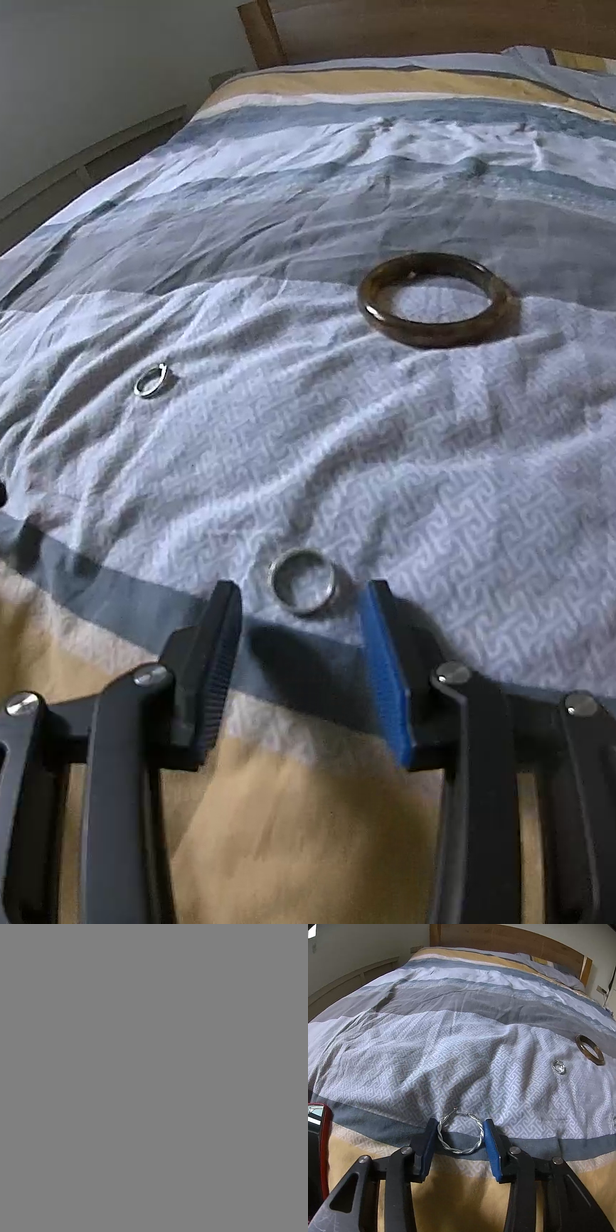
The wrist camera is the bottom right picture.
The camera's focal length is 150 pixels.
how far between the bed at (433, 1047) and the spot at pixel (494, 1060)
Answer in mm. No need to be exact. Answer in a sentence. A string stretched from the bed at (433, 1047) to the spot at pixel (494, 1060) would measure 69 mm.
I want to know how far the bed at (433, 1047) is from the camera. Answer in mm. No need to be exact. Answer in a sentence. The bed at (433, 1047) is at a depth of 160 mm.
How far does the spot at pixel (507, 1120) lie from the point of view of this shot (mm)? No need to be exact. Answer in a sentence. The depth at the spot at pixel (507, 1120) is 111 mm.
Give me the range from the camera to the spot at pixel (522, 1030). Answer in mm. No need to be exact. Answer in a sentence. Relative to the camera, the spot at pixel (522, 1030) sits at a depth of 202 mm.
Can you estimate how far the spot at pixel (489, 1025) is from the spot at pixel (507, 1120) (mm)? No need to be exact. Answer in a sentence. Between the spot at pixel (507, 1120) and the spot at pixel (489, 1025), the distance is 139 mm.
Find the depth of the spot at pixel (494, 1060). Answer in mm. No need to be exact. Answer in a sentence. The depth of the spot at pixel (494, 1060) is 150 mm.
